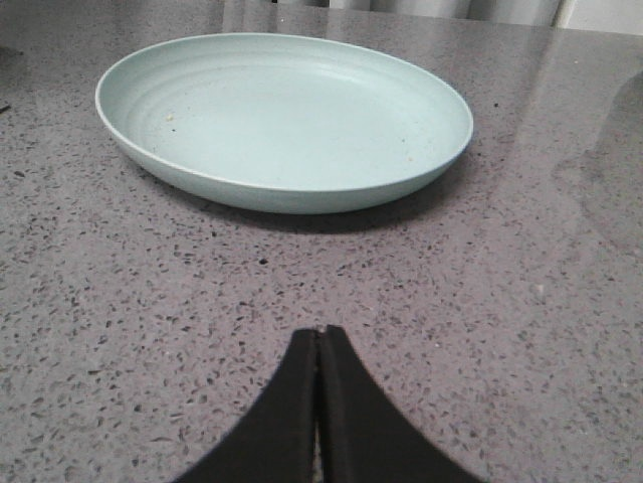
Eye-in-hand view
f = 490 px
- Is the point at [193, 445] more distant from the camera than 30 centimeters? Return a boolean.
= false
- Where along the depth axis is the point at [495, 189], counting from the camera? In centimetres, please. Digits only.
= 26.6
- Next: depth of the point at [565, 195] minus depth of the point at [314, 316]. In centimetres, please. Digits only.
= 8.7
- What depth would a depth sensor at the camera report for the point at [474, 370]? In centimetres, please. Digits only.
= 17.0
- how far apart the point at [565, 195] and the point at [245, 251]
In centimetres, please. Digits only.
= 17.7
